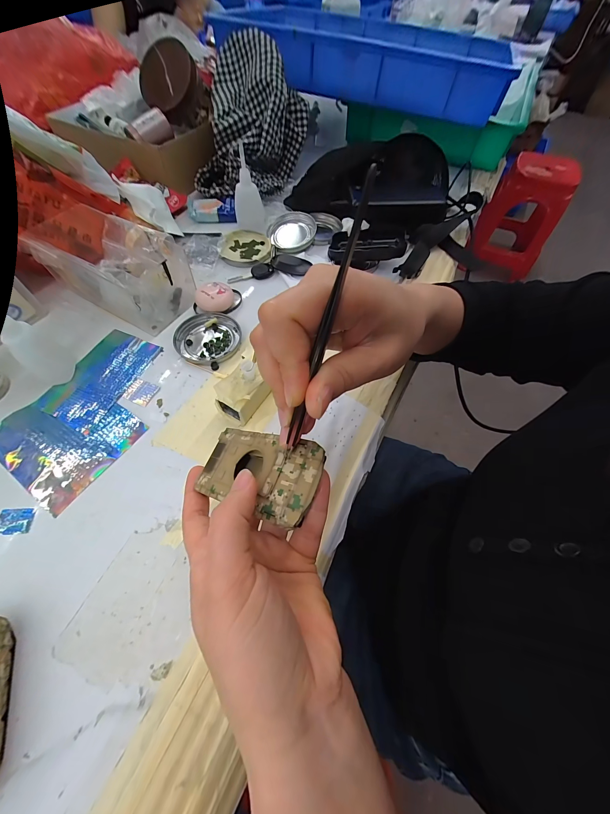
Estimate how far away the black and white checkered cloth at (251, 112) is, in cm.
48.5
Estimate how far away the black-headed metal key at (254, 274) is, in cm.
40.5
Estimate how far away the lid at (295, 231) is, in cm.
45.1
